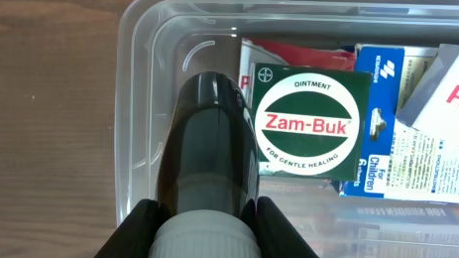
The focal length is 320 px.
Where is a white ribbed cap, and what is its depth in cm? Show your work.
Location: (204, 249)
Edges: (153, 245), (256, 245)
Size in the image = 256 - 153 = 103 px
True size ≈ 2.4 cm
Distance from the camera = focal length × true size / size in the image = 320 × 2.4 / 103 = 7.5 cm
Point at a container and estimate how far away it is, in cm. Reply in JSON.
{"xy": [380, 239], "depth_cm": 24.4}
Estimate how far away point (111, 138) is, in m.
0.251
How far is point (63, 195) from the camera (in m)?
0.260
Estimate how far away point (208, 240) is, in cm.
7.2
